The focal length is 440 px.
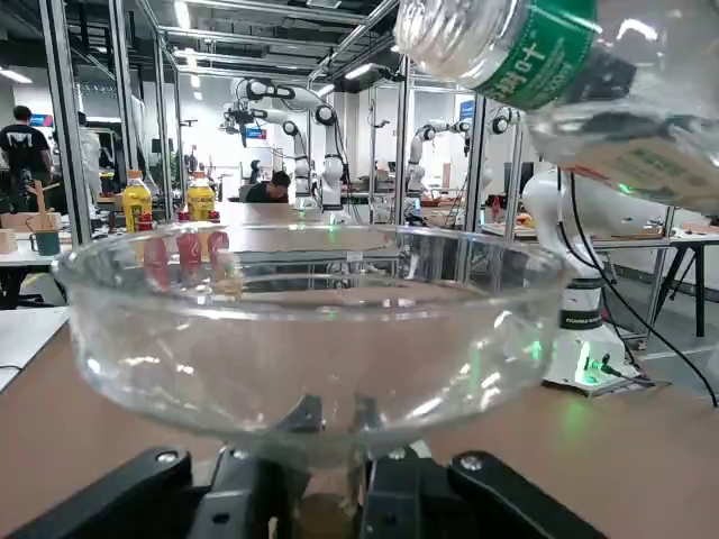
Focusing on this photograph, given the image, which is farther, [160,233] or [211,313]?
[160,233]

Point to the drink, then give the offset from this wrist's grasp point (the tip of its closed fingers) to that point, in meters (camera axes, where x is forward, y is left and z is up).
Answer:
(528, 56), offset (0.108, -0.110, 0.184)

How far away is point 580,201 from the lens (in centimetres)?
70.1

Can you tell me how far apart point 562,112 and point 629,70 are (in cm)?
4.2

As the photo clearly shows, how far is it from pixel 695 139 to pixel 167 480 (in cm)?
31.9

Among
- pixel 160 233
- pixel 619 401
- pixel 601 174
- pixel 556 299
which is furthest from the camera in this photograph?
pixel 619 401

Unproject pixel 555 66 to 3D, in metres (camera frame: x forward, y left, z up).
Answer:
(0.266, -0.119, 0.129)

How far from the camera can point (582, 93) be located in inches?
10.69

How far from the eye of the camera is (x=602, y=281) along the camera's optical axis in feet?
2.548

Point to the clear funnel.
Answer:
[303,320]

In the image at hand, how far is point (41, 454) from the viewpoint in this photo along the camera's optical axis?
1.888ft

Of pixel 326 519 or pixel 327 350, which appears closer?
pixel 327 350

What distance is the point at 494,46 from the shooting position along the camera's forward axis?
266mm

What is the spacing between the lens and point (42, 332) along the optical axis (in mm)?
965

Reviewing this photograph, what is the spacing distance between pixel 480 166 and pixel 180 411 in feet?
5.392

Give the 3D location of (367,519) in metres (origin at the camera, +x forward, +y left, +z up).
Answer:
(0.078, -0.001, -0.044)

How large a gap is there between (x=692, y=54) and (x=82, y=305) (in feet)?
1.057

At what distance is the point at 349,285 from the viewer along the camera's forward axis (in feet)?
0.745

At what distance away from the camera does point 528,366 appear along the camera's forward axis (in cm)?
10.4
